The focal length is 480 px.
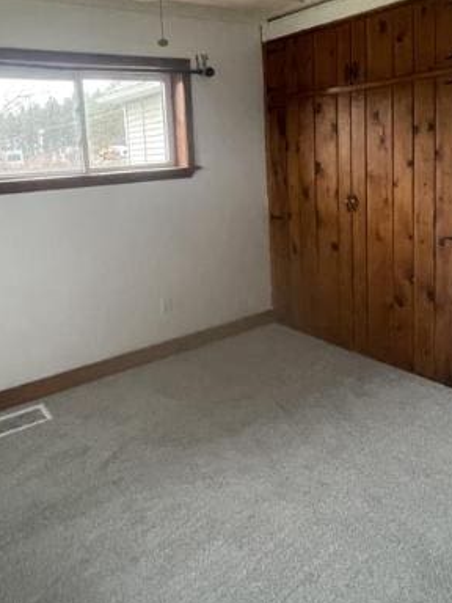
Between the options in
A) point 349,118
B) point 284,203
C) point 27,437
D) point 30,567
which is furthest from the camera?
point 284,203

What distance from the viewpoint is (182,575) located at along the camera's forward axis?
5.70ft

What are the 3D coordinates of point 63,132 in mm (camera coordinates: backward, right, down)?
(-2636, -977, -1018)

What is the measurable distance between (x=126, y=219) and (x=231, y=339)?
1.21 metres

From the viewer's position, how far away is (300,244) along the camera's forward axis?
3.53 m

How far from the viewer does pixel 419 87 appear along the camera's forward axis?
2559mm

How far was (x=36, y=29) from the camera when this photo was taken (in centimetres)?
233

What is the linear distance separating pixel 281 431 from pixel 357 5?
96.6 inches

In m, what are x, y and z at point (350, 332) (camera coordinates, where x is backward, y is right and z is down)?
(-3.39, 0.80, 0.15)

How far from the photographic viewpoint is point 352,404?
2.75 m

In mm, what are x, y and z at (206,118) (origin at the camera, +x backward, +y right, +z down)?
(-3149, -140, -1288)

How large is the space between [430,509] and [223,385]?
1228mm

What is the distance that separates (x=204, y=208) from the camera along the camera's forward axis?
330cm

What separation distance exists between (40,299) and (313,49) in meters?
2.37

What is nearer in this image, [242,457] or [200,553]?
[200,553]

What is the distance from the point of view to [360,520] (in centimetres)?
198

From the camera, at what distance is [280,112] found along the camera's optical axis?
3338 mm

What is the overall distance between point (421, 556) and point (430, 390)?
122 centimetres

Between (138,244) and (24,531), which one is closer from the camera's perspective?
(24,531)

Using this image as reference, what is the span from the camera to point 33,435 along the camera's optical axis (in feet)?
8.12

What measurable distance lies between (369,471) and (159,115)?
2359mm

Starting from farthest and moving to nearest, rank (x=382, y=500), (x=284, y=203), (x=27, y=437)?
1. (x=284, y=203)
2. (x=27, y=437)
3. (x=382, y=500)

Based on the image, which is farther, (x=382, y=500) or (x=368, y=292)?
(x=368, y=292)
